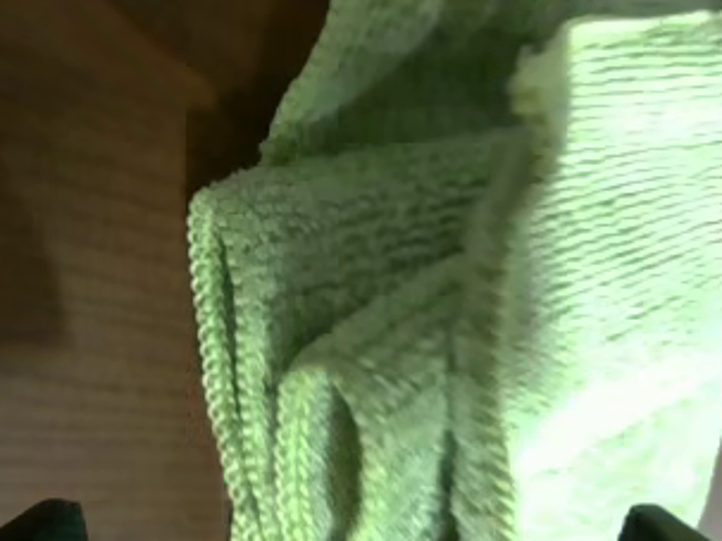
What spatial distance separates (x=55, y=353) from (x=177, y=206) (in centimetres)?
2.9

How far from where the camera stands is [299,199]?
0.364 feet

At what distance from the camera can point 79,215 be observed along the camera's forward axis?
0.113 metres

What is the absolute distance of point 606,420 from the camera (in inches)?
5.37

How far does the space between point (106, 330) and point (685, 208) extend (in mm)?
104

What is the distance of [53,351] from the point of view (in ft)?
0.381

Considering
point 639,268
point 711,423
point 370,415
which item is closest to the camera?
point 370,415

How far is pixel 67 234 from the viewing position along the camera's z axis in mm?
112

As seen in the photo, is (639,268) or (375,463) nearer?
(375,463)

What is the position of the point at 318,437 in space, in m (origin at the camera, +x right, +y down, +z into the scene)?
(-0.006, 0.024, 0.111)

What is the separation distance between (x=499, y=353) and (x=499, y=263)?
13 mm

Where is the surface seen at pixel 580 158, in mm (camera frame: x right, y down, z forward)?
(34, -17, 120)

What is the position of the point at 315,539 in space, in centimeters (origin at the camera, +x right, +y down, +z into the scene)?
(-0.7, 4.1, 11.9)

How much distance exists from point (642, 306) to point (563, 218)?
0.029 meters

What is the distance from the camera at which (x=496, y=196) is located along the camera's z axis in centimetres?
12.1

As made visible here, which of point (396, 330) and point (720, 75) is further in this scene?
point (720, 75)

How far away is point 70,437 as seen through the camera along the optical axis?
4.83 inches

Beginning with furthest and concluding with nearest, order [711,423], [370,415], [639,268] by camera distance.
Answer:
[711,423] → [639,268] → [370,415]

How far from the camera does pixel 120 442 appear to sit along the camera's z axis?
12.9 cm

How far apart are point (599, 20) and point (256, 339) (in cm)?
7.1

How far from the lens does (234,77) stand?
0.401ft

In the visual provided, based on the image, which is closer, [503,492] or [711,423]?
[503,492]

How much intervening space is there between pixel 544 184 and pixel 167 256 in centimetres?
6.0
